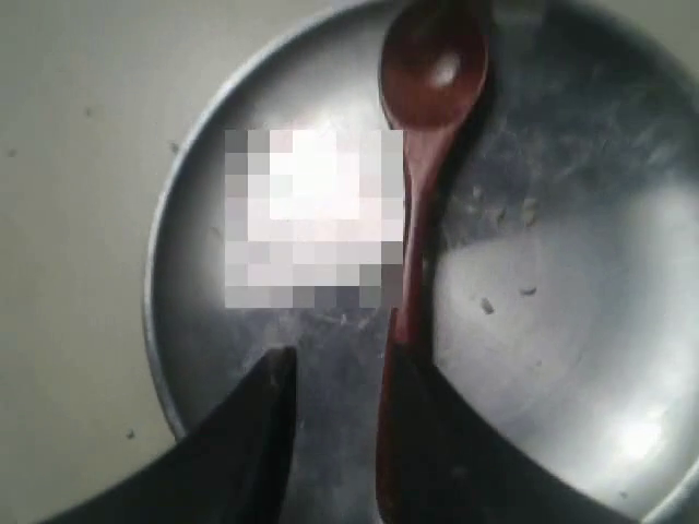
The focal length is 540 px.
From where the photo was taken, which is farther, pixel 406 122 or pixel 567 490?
pixel 406 122

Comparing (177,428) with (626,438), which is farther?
(177,428)

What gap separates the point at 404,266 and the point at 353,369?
3.8cm

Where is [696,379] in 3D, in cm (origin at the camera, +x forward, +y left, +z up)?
(15.6, -10.0, -4.0)

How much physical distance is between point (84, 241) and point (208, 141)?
0.068m

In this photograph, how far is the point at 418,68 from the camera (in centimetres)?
19.6

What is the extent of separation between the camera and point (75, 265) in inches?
8.65

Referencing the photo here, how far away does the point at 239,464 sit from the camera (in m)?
0.072

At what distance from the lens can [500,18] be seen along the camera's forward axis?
19.1 centimetres

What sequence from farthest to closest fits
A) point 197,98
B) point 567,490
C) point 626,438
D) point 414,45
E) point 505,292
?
point 197,98 → point 414,45 → point 505,292 → point 626,438 → point 567,490

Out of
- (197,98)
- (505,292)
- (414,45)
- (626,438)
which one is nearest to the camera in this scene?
(626,438)

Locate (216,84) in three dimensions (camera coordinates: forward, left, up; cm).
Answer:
(22.6, 5.5, 6.5)

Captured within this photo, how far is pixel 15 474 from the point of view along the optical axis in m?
0.202

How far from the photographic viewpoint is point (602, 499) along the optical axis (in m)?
0.152

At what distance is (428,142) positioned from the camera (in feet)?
0.616

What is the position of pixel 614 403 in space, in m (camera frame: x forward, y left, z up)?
(0.161, -0.079, -0.048)

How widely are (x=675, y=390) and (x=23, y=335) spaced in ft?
0.762

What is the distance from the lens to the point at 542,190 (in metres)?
0.182

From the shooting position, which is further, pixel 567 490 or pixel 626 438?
pixel 626 438

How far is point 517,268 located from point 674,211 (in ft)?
0.166

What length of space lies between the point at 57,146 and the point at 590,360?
0.747 ft

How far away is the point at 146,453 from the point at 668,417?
0.554 feet

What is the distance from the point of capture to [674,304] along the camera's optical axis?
0.165 m
